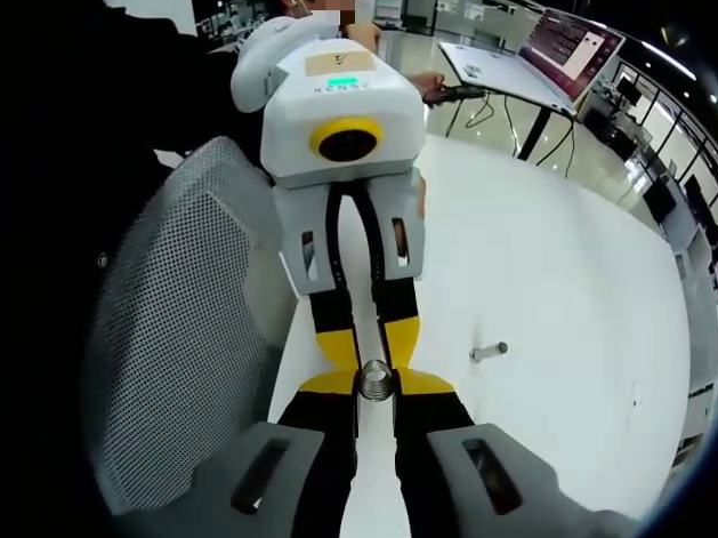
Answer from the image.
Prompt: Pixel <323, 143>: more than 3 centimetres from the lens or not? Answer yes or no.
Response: Yes.

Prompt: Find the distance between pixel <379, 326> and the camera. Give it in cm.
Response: ~13.5 centimetres.

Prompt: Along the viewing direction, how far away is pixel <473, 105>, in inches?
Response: ~57.5 inches.

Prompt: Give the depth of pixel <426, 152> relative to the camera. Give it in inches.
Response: ~15.0 inches.

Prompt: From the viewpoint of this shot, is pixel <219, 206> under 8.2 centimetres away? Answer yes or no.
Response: No.

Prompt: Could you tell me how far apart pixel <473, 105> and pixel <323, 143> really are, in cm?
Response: ~209.5 centimetres.

